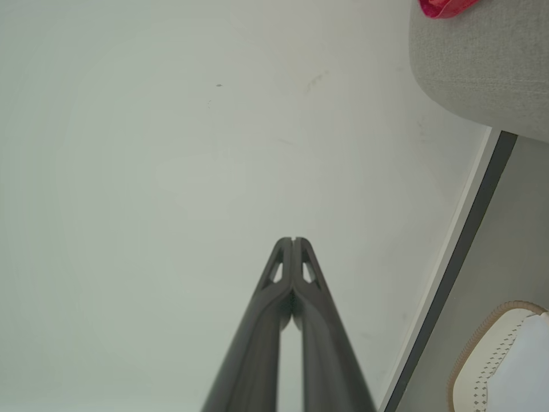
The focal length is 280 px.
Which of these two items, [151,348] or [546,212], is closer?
[546,212]

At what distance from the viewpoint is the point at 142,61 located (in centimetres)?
49.5

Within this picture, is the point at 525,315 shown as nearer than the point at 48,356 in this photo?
Yes

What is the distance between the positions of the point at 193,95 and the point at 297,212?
292mm

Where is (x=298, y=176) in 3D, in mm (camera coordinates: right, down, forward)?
(49, -59, 566)

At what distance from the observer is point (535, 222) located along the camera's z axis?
0.473m

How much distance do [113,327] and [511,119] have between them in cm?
89.3

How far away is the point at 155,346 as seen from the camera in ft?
2.466

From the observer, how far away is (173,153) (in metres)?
0.554

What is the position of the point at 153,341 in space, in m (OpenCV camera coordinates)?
(-0.329, 0.369, 0.745)

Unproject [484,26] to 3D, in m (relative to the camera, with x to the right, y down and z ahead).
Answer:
(0.163, -0.142, 0.208)

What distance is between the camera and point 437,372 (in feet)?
2.279

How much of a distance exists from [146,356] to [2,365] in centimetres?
43.2

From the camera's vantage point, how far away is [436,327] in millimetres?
728

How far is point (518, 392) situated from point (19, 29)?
3.304ft

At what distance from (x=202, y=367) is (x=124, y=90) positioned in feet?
2.364

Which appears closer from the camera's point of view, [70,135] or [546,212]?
[546,212]

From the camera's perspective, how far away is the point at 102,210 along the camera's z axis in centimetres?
60.0

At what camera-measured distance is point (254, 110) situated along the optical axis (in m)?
0.522

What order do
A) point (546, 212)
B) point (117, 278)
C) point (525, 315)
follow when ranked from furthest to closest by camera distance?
point (117, 278) > point (546, 212) > point (525, 315)

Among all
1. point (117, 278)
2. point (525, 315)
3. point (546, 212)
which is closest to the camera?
point (525, 315)

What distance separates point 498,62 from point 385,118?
1.058ft

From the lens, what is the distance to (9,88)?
1.665 ft
